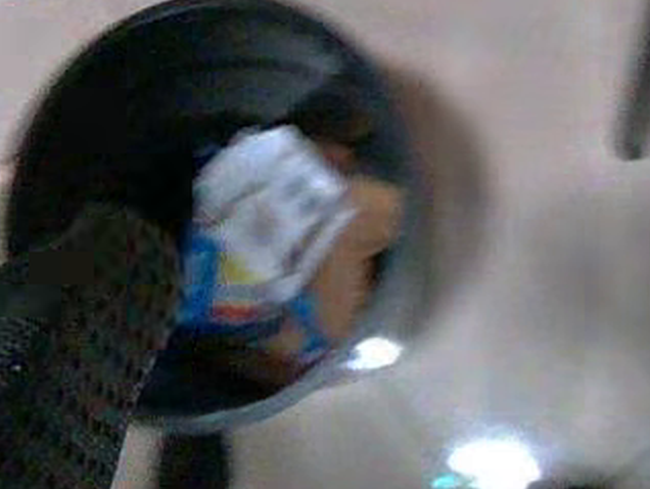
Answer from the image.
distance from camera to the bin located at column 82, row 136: 0.547 m
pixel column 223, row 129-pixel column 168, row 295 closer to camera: Pixel column 168, row 295
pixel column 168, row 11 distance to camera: 0.505 m
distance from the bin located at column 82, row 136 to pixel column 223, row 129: 0.132 m
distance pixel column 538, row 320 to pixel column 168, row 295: 0.573 m
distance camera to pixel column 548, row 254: 0.647 m
